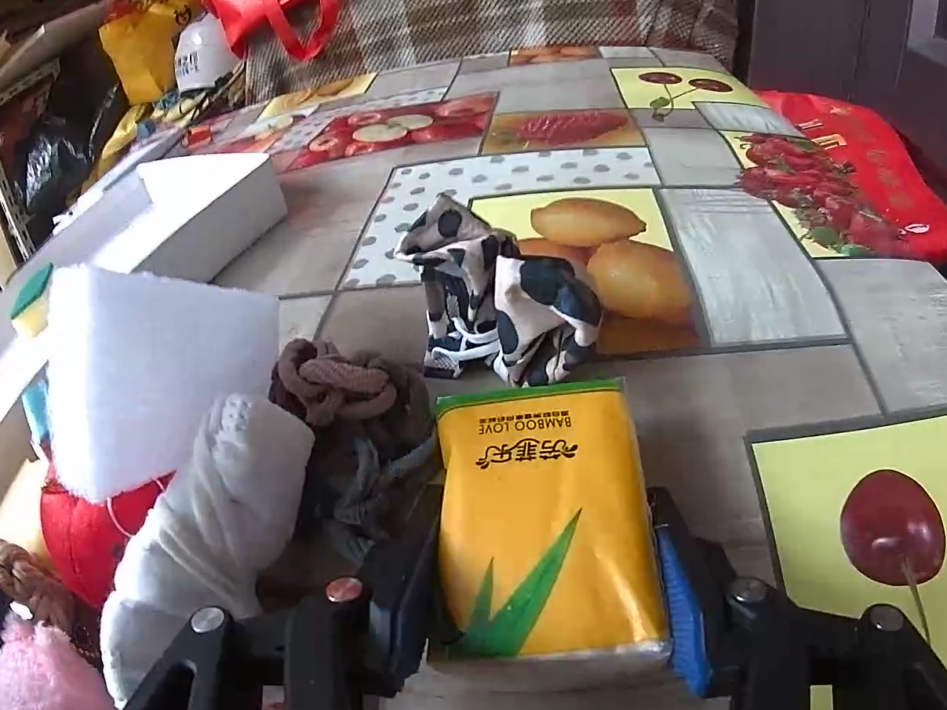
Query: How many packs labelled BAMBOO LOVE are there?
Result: There is one pack labelled BAMBOO LOVE.
Query: how far away is the yellow tissue pack at pixel (x=544, y=517) from the camera in this shot
Result: 9.6 cm
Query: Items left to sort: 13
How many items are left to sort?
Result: 13 items
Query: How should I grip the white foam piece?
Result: Gently, so it doesn't get dented.
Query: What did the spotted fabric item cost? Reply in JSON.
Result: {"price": null, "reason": "can't tell from the photo"}
Query: Measure the width of the yellow tissue pack at pixel (x=544, y=517) from the image.
Result: 4.4 cm
